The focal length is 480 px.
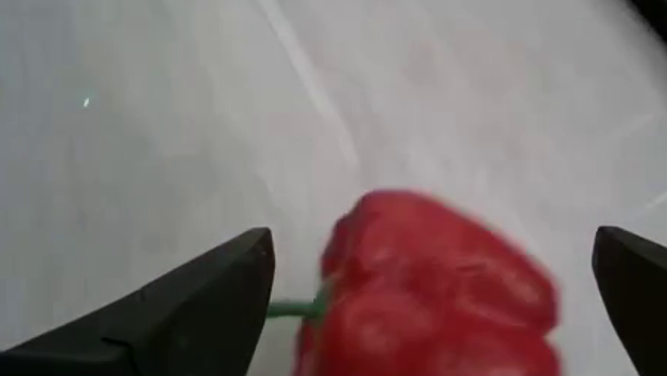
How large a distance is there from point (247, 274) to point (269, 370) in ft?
0.351

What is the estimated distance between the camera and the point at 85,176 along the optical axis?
0.223 meters

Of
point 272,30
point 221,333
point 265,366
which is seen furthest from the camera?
point 272,30

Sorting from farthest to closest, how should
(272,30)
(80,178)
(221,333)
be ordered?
(272,30)
(80,178)
(221,333)

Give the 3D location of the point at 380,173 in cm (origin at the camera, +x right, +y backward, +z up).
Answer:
(2.2, -21.5, 0.6)

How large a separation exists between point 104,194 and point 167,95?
54 millimetres

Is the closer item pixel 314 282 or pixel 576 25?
pixel 314 282

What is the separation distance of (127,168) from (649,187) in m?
0.235

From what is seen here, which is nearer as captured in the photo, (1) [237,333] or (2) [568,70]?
(1) [237,333]

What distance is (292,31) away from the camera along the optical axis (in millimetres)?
248

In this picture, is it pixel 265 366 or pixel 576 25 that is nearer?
pixel 265 366

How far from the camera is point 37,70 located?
247 millimetres

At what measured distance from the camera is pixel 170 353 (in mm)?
71

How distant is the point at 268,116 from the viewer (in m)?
0.230

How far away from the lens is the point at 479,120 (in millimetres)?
223

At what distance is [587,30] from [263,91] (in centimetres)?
17.2

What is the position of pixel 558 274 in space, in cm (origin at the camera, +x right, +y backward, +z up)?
(9.4, -19.3, -3.6)

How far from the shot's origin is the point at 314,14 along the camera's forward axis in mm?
252

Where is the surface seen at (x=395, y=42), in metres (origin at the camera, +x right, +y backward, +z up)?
(0.032, -0.243, 0.075)

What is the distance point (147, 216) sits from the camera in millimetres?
214

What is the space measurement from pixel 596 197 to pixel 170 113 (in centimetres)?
19.9

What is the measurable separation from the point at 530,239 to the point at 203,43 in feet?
0.600

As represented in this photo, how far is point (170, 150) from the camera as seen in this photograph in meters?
0.226
